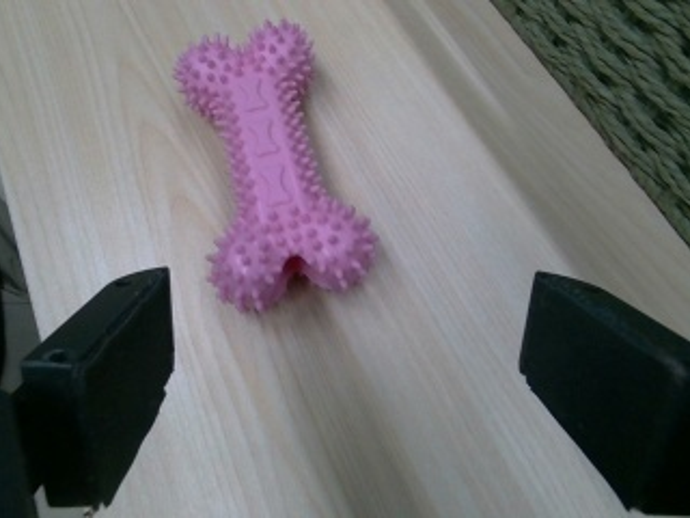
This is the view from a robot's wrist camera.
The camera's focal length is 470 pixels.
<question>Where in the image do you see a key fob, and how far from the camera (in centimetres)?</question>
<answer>Not visible</answer>
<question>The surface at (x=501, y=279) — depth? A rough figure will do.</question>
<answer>~18 cm</answer>
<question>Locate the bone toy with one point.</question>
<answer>(x=277, y=162)</answer>
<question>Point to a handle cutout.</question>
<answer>Not in the image</answer>
